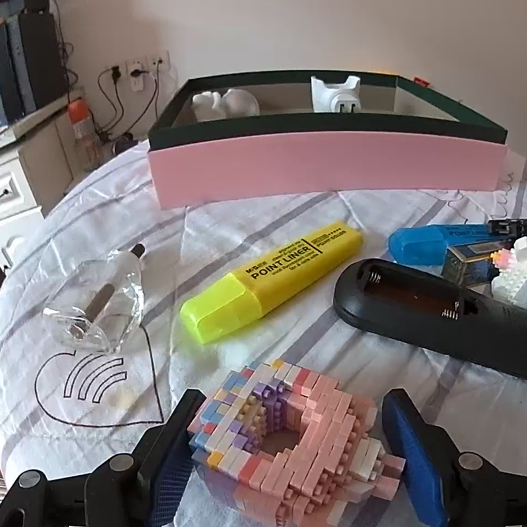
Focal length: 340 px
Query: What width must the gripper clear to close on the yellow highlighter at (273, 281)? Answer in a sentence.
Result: I'd say 2.5 centimeters.
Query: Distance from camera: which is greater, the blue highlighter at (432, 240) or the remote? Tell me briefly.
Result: Probably the blue highlighter.
